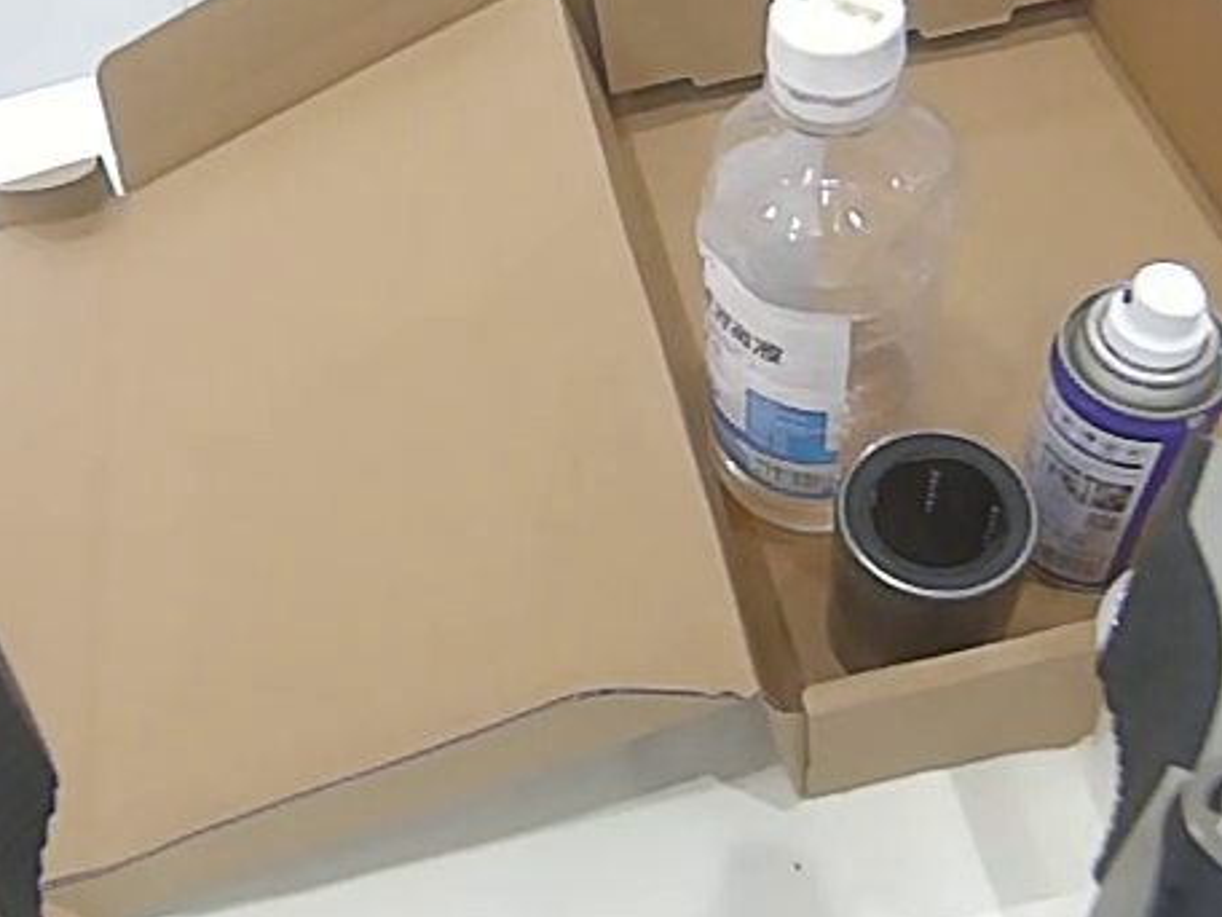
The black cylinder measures 47mm across.
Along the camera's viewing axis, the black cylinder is 342mm out.
